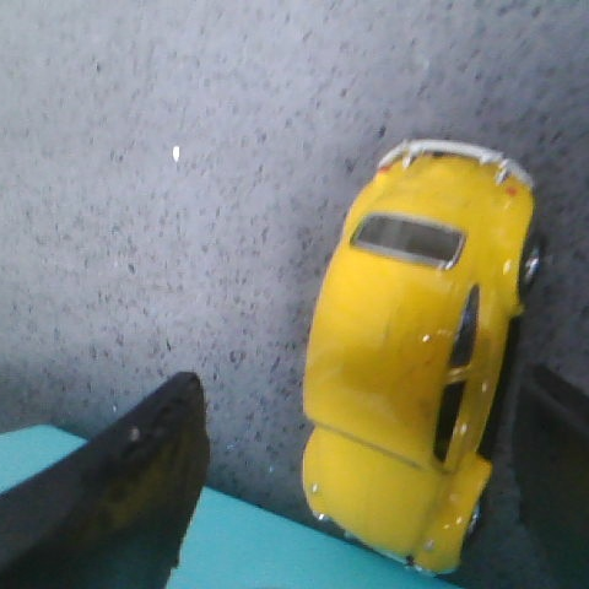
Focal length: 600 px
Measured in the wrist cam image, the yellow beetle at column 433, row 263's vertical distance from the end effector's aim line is 1 inch up.
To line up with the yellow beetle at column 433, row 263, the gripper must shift right.
